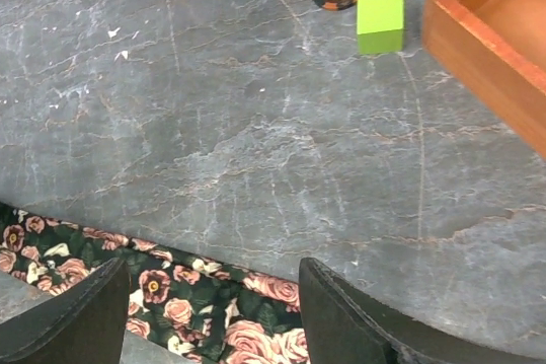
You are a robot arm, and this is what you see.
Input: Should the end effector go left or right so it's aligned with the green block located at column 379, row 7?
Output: right
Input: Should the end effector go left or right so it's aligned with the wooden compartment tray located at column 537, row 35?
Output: right
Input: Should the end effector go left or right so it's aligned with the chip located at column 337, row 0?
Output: right
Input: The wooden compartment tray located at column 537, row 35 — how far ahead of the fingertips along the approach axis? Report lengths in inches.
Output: approx. 5.7 in
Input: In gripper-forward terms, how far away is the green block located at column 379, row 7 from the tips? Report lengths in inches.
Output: approx. 6.6 in
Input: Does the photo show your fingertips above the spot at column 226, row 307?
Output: yes
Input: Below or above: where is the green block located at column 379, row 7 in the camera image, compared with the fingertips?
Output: above
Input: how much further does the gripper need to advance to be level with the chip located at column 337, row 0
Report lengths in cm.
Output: approx. 20.6 cm
